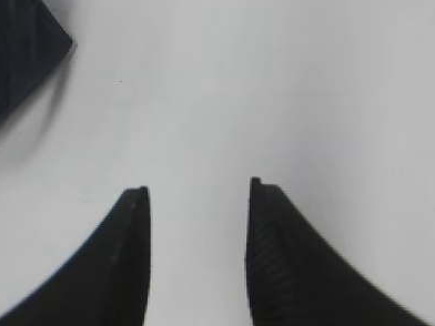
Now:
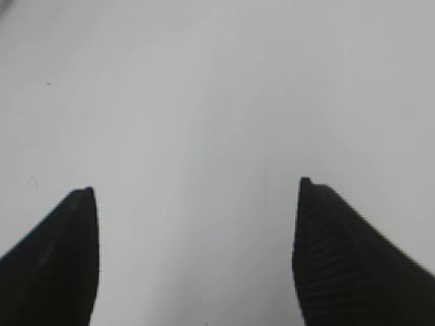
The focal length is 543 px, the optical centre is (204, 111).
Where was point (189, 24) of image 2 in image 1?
[203, 146]
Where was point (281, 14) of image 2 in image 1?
[282, 138]
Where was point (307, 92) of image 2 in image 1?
hidden
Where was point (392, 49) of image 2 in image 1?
[374, 180]
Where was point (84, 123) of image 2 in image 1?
hidden
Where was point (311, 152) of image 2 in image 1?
hidden
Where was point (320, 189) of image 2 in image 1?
on the gripper
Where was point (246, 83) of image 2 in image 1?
hidden
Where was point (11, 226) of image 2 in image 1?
out of view
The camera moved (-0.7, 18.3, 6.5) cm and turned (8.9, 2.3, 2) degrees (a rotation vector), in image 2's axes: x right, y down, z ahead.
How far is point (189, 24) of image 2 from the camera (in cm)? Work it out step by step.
Match in image 1: (203, 146)
Lens distortion: small
Without the rotation = (203, 146) rotated by (-8.9, -2.3, -2) degrees = (184, 233)
Disparity in y = 233 - 24 = 209 px
Pixels from centre = 233 - 111 = 122 px
Depth = (focal length * move down - pixels from centre * move ahead) / disparity = (543 * 18.3 - 122 * 6.5) / 209 = (9936.9 - 793) / 209 = 9143.9 / 209 = 43.8 cm
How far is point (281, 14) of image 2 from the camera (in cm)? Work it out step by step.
Match in image 1: (282, 138)
Lens distortion: small
Without the rotation = (282, 138) rotated by (-8.9, -2.3, -2) degrees = (264, 221)
Disparity in y = 221 - 14 = 207 px
Pixels from centre = 221 - 111 = 110 px
Depth = (focal length * move down - pixels from centre * move ahead) / disparity = (543 * 18.3 - 110 * 6.5) / 207 = (9936.9 - 715) / 207 = 9221.9 / 207 = 44.6 cm
